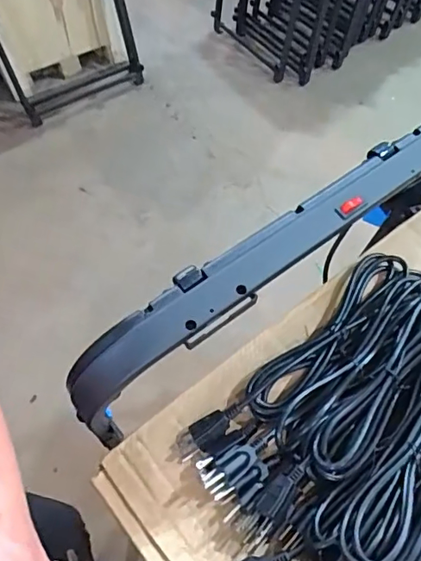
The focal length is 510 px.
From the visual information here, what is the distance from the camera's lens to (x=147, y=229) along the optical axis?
71.45 inches

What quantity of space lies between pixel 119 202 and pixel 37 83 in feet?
2.687

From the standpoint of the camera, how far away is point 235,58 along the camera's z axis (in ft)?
7.201

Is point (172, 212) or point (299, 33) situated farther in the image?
point (299, 33)

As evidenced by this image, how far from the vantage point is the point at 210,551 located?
1.479 feet

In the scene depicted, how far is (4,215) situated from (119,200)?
426 millimetres

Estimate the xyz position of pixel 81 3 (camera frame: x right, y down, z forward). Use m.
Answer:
(-0.514, -1.123, 2.098)

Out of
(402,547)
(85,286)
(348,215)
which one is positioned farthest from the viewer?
(85,286)

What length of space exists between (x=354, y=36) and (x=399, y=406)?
2127 millimetres

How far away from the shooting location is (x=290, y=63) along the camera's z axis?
2.183 m

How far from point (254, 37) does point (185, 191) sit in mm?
895

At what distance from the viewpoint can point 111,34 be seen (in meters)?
2.204

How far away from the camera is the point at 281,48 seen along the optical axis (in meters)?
2.215

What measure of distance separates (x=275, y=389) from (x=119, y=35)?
209.1 cm

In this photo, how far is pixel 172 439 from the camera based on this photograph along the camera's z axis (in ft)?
1.622

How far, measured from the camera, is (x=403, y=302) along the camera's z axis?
532mm

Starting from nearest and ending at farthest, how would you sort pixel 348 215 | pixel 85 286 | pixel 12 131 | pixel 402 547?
pixel 402 547
pixel 348 215
pixel 85 286
pixel 12 131

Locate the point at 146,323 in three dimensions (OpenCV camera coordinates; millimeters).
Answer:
(-49, 33, 408)

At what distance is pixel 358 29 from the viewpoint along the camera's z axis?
7.018ft

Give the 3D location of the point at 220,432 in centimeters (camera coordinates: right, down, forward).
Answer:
(1.0, 14.1, 47.9)

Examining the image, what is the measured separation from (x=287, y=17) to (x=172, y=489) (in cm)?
227.9

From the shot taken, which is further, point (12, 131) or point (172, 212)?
point (12, 131)

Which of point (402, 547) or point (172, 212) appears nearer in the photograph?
point (402, 547)
